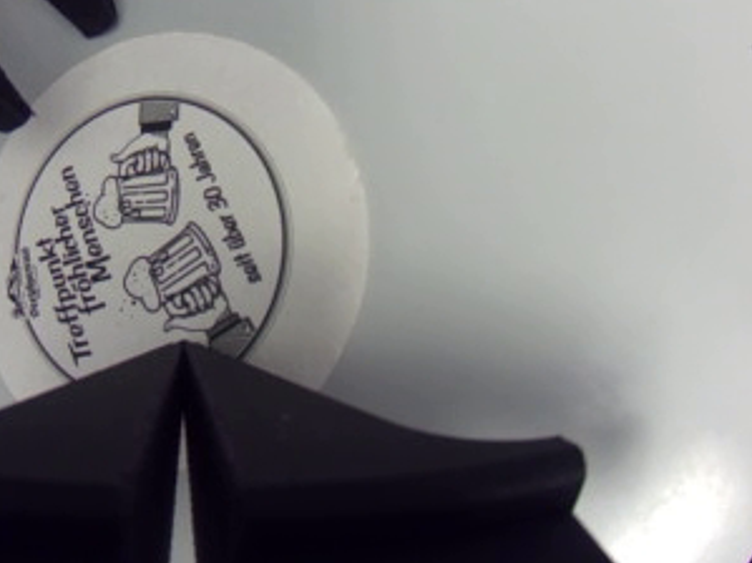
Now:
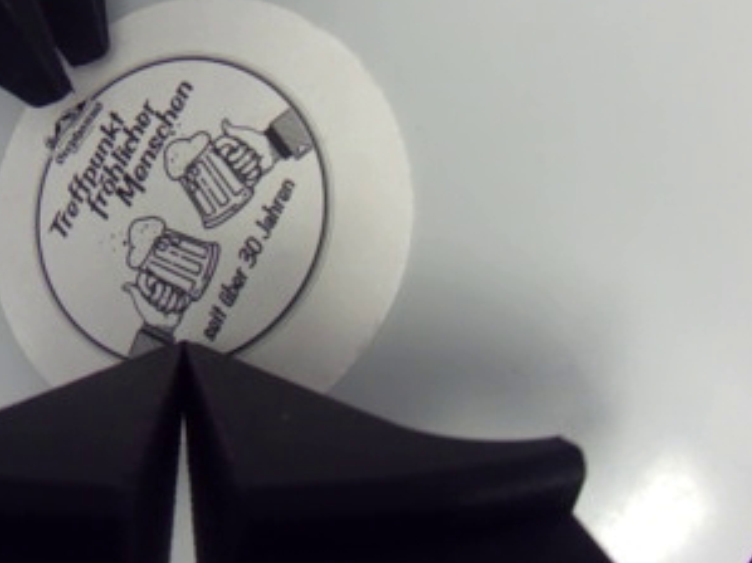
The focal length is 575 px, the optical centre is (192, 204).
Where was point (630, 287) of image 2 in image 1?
[604, 299]
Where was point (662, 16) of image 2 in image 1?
[636, 12]
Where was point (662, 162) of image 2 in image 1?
[638, 165]
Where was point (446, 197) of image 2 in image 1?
[407, 213]
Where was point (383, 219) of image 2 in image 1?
[344, 238]
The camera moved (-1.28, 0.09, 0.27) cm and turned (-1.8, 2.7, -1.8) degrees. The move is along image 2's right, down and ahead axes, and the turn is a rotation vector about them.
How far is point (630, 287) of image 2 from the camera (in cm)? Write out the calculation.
Same point in image 1: (604, 299)
Lens distortion: too large to triangulate
Depth by eye ≈ 8.6 cm
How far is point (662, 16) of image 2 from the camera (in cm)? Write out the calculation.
Same point in image 1: (636, 12)
Lens distortion: too large to triangulate
Depth by eye ≈ 8.9 cm
